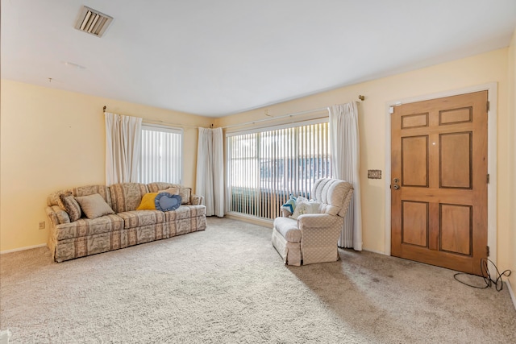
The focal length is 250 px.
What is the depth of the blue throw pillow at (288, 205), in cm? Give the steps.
Opposite edges: (296, 198), (286, 210)
Actual span: about 24.9 cm
Span in the image = sqrt((296 - 286)^2 + (210 - 198)^2) = 16 px
Distance = focal length * actual span / span in the image = 250 * 24.9 / 16 = 389.1 cm
